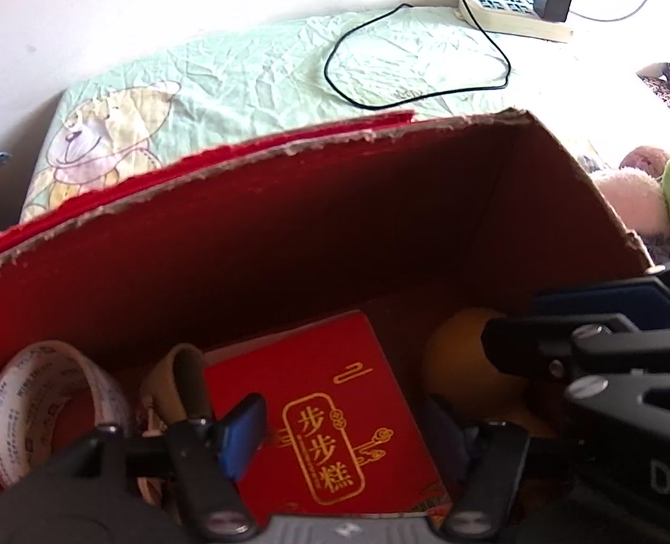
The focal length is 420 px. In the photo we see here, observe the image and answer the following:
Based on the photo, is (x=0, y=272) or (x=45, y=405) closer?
(x=0, y=272)

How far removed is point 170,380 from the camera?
0.553ft

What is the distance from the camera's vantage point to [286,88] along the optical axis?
1.189 ft

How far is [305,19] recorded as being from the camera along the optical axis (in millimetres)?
449

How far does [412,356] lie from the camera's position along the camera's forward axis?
21.6cm

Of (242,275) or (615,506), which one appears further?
(242,275)

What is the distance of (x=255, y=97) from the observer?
356 mm

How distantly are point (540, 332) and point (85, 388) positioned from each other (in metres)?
0.231

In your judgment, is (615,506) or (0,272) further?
(0,272)

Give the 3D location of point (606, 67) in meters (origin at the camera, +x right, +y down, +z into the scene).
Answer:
(0.357, -0.283, 0.417)

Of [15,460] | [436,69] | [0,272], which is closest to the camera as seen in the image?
[0,272]

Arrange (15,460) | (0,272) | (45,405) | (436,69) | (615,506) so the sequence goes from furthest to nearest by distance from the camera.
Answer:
(436,69) > (45,405) > (15,460) > (0,272) > (615,506)

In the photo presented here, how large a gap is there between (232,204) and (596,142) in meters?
0.357

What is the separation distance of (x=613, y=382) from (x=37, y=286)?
0.600 ft

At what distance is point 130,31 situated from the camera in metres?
0.394

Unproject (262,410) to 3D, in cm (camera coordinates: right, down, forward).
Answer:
(-2.6, 4.9, 13.9)

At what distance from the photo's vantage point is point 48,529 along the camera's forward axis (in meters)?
0.044

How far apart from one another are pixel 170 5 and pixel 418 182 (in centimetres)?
42.5

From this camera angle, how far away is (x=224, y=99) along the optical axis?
0.357 m

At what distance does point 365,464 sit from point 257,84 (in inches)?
13.74

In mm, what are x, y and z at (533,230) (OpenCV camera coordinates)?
(84, -19, 161)

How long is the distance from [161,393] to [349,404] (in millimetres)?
84

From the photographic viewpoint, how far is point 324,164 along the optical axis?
0.457ft
